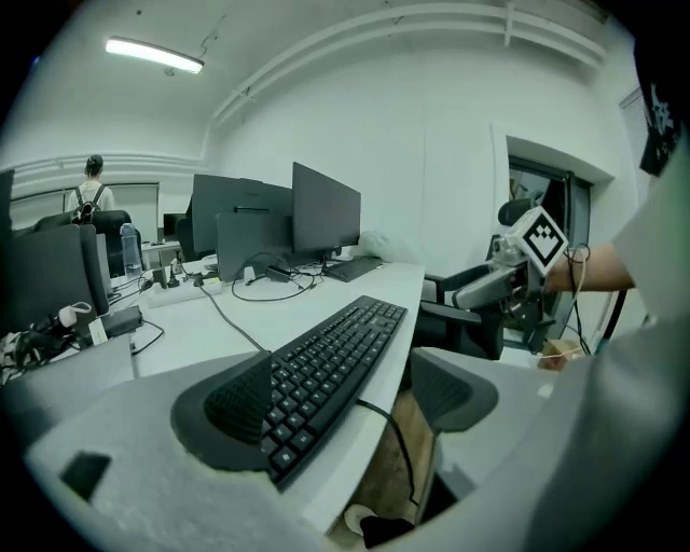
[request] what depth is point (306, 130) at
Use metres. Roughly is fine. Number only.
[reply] 1.42
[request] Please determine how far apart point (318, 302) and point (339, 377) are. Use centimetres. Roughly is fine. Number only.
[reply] 29
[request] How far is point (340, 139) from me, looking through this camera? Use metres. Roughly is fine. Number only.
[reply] 1.29
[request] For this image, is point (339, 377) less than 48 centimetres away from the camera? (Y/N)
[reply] Y.
